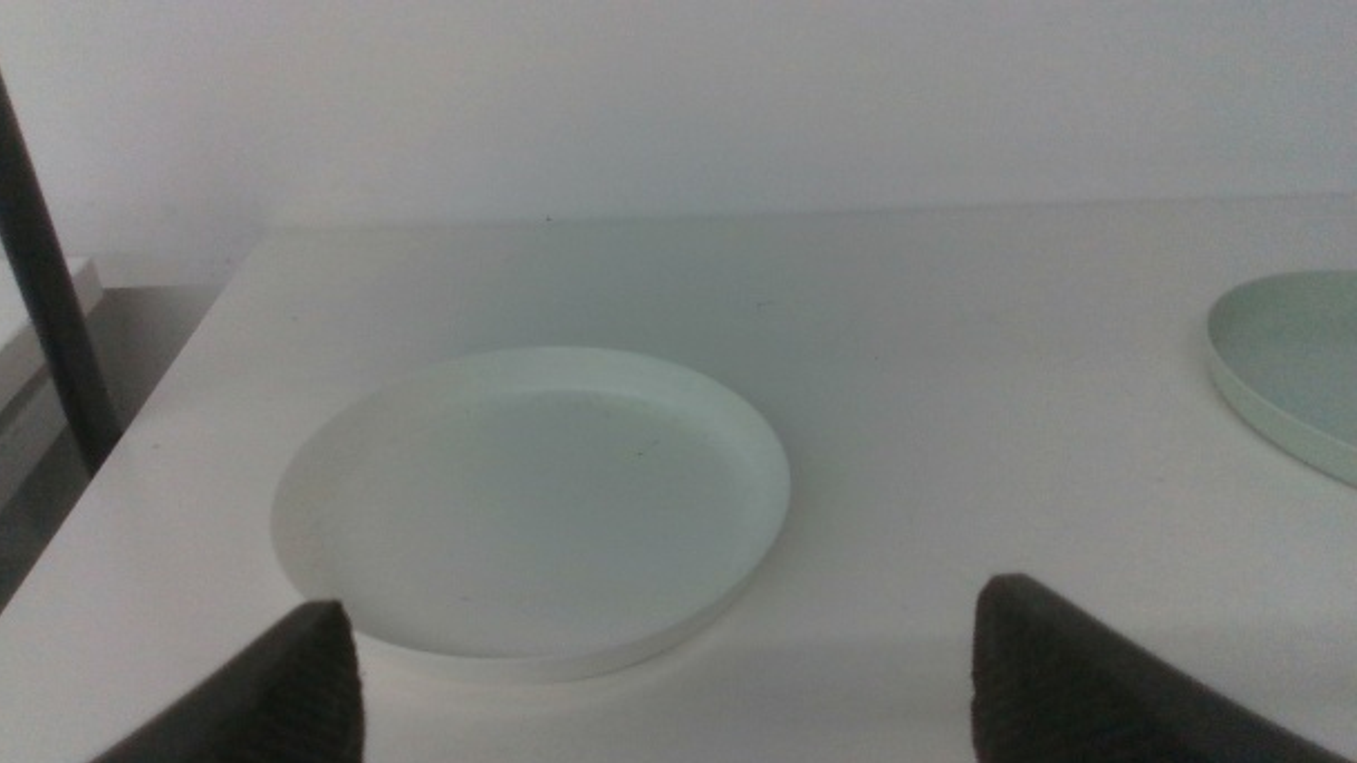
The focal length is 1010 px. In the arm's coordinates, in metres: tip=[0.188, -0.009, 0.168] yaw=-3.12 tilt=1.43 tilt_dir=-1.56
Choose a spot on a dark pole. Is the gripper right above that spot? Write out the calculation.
Dark pole: at (25, 224)
Going straight down, the gripper lands: below the image
Error right in the image: about -0.245 m
Error up in the image: about 0.302 m
Image right, in the arm's axes = (cos(yaw), sin(yaw)) = (cos(-3.12), sin(-3.12)) = (-1.000, -0.022)
Image up, in the arm's axes = (-sin(yaw), cos(yaw)) = (0.022, -1.000)
Move = error right * image right + error up * image up = -0.245 * (-1.000, -0.022) + 0.302 * (0.022, -1.000) = (0.252, -0.297) m
Goal = tip + move = (0.188, -0.009) + (0.252, -0.297) = (0.440, -0.306) m
Distance to move = sqrt(0.252^2 + (-0.297)^2) = 0.390 m
Lined up (within 0.02 m)? 0.390 >= 0.02, so no
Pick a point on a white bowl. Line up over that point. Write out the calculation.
White bowl: at (534, 503)
Going straight down, the gripper lands: below the image
Error right in the image: about -0.042 m
Error up in the image: about 0.223 m
Image right, in the arm's axes = (cos(yaw), sin(yaw)) = (cos(-3.12), sin(-3.12)) = (-1.000, -0.022)
Image up, in the arm's axes = (-sin(yaw), cos(yaw)) = (0.022, -1.000)
Move = error right * image right + error up * image up = -0.042 * (-1.000, -0.022) + 0.223 * (0.022, -1.000) = (0.047, -0.222) m
Goal = tip + move = (0.188, -0.009) + (0.047, -0.222) = (0.235, -0.231) m
Distance to move = sqrt(0.047^2 + (-0.222)^2) = 0.227 m
Lined up before moving (within 0.02 m)? 0.227 >= 0.02, so no
